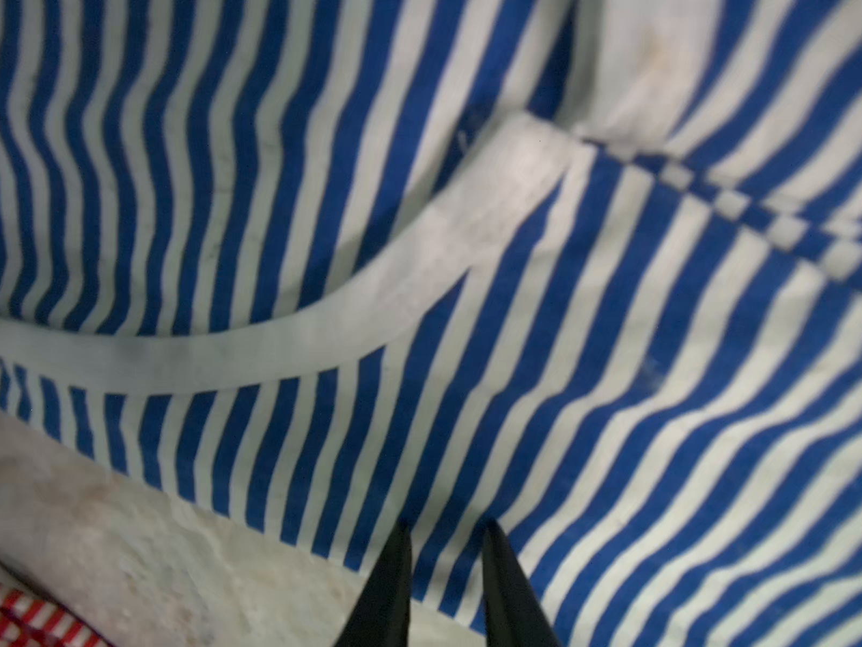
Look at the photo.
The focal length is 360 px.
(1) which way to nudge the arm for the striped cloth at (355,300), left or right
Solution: Left
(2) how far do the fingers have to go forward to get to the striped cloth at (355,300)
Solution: 1.2cm
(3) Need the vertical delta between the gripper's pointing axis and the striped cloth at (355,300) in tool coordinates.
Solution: 5.7cm up
